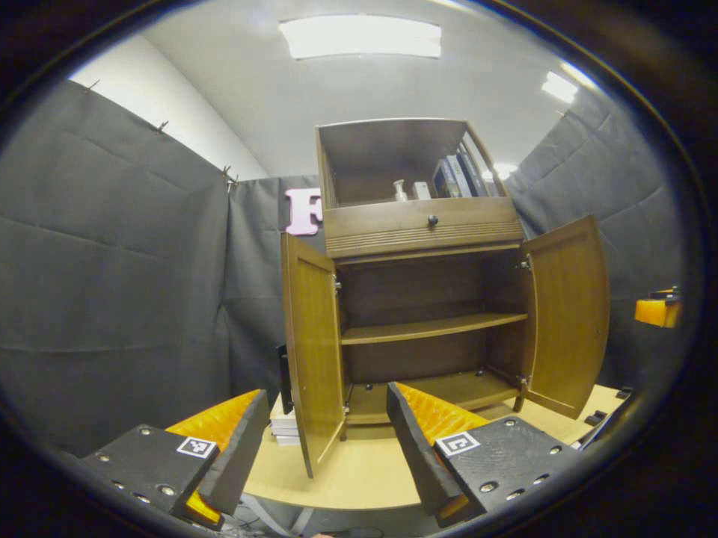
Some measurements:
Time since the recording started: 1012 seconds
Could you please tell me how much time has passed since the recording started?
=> 1012 seconds
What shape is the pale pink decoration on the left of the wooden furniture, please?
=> The letter F
Need depth of the cabinet located at x=422, y=225 from the camera. Roughly is fine. Spell it out.
=> Six hundred sixty-seven millimetres
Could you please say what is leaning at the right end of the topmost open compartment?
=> A row of books
Which object, the spot at x=289, y=424 or the spot at x=293, y=158, has more distance to the camera?
=> The spot at x=293, y=158
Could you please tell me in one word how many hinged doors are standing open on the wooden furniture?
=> Two
